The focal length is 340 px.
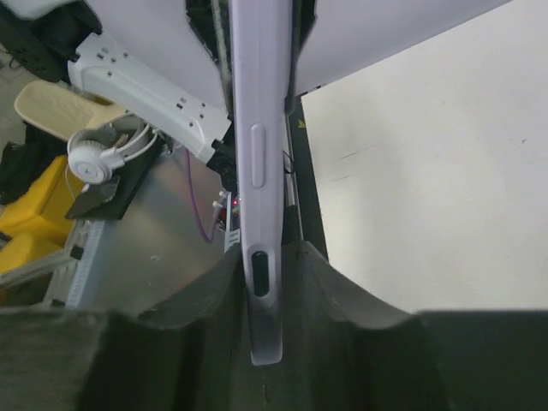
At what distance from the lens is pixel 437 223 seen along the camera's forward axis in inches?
15.94

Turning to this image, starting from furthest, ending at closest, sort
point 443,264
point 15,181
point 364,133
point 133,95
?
1. point 15,181
2. point 364,133
3. point 133,95
4. point 443,264

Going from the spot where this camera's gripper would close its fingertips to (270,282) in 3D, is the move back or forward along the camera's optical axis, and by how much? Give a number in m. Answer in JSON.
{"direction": "back", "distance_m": 0.039}

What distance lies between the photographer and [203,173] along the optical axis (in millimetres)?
691

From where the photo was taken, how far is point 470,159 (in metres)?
0.43

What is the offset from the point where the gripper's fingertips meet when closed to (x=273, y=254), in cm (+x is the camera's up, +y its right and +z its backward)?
(0.3, 0.1, 4.3)

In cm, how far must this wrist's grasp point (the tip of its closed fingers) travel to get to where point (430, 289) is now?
28.6

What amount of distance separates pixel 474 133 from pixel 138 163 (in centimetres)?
68.9

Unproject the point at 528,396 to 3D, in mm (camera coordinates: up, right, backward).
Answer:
(-16, 22, -29)

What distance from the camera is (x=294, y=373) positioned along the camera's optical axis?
381mm

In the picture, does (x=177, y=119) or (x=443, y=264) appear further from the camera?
(x=177, y=119)

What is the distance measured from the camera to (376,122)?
549 millimetres

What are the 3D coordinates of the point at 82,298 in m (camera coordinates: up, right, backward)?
(-0.171, -0.373, -0.642)

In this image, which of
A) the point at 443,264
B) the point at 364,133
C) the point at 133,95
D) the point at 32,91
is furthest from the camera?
the point at 32,91

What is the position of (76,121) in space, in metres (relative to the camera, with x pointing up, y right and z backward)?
(0.597, -1.332, -2.223)

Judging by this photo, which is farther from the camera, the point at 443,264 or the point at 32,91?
the point at 32,91

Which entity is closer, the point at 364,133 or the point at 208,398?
the point at 208,398

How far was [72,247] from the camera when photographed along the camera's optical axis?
72.4 cm

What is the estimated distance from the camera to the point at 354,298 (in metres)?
0.08

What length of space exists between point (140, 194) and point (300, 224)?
1.408 ft

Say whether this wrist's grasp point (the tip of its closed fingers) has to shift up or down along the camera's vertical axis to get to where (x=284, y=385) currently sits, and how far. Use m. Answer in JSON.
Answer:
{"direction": "down", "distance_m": 0.183}

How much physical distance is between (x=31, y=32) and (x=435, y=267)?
511 mm

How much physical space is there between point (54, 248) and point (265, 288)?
2.61 m

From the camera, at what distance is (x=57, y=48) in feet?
1.22

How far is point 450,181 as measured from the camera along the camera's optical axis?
42.8cm

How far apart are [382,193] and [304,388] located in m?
0.27

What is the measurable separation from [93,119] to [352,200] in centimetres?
236.2
